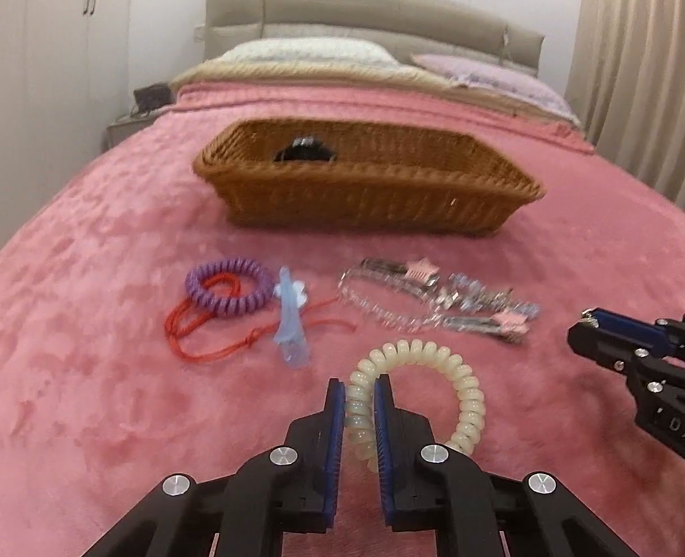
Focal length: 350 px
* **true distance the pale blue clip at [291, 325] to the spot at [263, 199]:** 4.6 inches
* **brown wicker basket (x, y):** [361, 178]
